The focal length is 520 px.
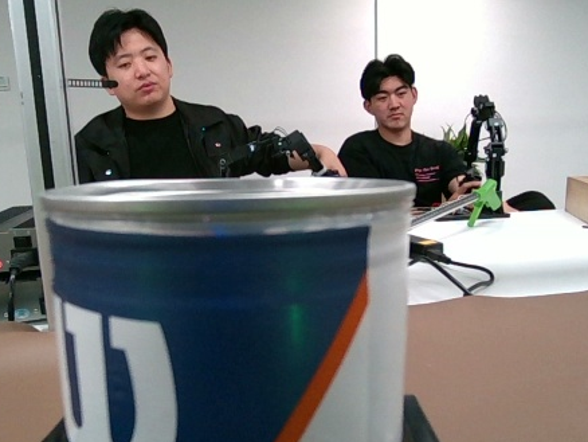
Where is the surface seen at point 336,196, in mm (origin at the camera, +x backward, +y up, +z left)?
(-92, 4, -7)

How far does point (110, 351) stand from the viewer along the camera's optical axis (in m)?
0.09

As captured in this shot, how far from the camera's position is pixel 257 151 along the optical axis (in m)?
1.33

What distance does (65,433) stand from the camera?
12.6 cm

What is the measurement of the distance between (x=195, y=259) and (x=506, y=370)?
0.46 metres

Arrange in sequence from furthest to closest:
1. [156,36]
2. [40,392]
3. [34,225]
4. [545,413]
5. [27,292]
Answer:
[156,36] > [34,225] > [27,292] > [40,392] > [545,413]

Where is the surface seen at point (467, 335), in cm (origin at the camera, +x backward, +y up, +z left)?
(-55.6, -12.3, -18.6)

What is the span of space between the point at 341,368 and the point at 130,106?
59.03 inches

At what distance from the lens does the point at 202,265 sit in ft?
0.28

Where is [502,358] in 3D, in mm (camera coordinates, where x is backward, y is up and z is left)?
(-499, -132, -201)

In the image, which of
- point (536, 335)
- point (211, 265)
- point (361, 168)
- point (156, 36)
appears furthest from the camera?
point (361, 168)

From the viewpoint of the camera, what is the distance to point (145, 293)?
0.09 m

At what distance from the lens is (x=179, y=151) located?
1526 millimetres

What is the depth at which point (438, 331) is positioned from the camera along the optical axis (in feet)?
1.87

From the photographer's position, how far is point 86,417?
9.9 cm

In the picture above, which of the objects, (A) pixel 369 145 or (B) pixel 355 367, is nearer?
(B) pixel 355 367

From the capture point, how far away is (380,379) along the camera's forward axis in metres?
0.11

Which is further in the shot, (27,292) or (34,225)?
(34,225)

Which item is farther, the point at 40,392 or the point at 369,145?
the point at 369,145

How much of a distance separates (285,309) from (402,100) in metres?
1.74

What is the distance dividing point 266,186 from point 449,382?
37.7 centimetres

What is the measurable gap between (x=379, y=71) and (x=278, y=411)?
5.724ft
